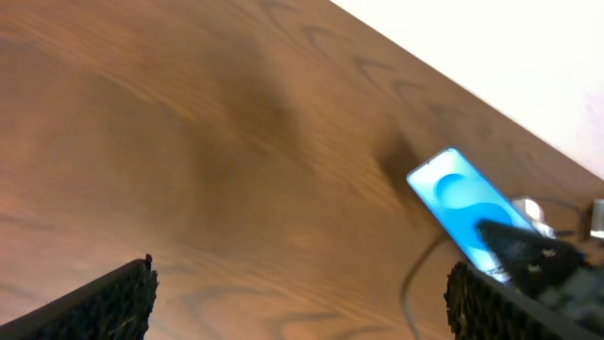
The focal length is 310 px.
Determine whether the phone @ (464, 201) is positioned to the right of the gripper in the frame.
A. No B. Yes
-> B.
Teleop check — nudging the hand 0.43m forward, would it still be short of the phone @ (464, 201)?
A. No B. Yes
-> A.
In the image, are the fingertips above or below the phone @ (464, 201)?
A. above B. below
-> B.
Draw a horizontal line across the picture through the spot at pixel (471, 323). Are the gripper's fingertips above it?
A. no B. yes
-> B.
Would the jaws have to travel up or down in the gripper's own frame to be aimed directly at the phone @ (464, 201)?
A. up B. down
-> B.
